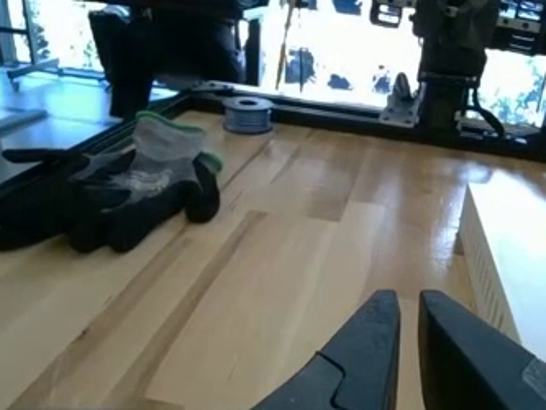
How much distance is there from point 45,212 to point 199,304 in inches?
6.38

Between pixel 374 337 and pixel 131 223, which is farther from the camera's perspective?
pixel 131 223

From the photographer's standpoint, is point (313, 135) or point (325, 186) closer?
point (325, 186)

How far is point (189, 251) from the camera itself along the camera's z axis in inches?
16.36

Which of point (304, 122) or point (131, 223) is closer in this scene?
point (131, 223)

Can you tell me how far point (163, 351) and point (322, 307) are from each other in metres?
0.10

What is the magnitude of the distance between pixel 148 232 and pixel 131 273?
6.4 cm

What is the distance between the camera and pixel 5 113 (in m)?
2.91

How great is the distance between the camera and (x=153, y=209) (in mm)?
462

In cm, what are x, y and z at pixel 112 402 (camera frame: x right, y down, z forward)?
(-8.2, 10.3, 28.8)

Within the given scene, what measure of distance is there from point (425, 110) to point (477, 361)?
673 mm

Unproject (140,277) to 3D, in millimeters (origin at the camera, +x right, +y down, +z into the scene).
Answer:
(-90, 51, 385)

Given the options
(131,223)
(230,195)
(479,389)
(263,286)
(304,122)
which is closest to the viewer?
(479,389)

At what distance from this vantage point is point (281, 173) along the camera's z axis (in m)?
0.56

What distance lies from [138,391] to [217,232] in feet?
0.56

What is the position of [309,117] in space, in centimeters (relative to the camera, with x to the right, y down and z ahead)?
(5.3, -12.4, 76.1)

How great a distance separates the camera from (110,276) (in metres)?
0.39

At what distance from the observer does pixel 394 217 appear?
475mm

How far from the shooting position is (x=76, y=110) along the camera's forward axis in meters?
3.02

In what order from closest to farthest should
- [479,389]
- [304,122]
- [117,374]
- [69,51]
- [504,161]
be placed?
1. [479,389]
2. [117,374]
3. [504,161]
4. [304,122]
5. [69,51]

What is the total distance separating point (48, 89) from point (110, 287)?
326.6cm

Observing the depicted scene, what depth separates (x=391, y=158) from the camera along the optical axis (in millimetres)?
610

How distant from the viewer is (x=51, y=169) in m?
0.54
